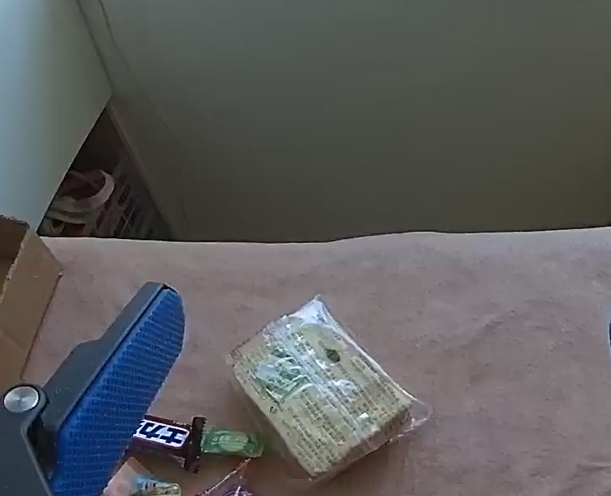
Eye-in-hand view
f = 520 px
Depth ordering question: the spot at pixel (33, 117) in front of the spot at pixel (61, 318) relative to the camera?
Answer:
No
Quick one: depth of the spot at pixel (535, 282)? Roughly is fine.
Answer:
14 in
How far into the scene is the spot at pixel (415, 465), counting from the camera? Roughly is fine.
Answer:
12 in
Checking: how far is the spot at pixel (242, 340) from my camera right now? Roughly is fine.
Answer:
15 in
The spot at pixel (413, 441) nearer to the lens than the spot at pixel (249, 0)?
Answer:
Yes
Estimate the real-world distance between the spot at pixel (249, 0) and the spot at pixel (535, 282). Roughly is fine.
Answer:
21 in
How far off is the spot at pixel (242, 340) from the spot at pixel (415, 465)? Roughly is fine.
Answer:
6 in
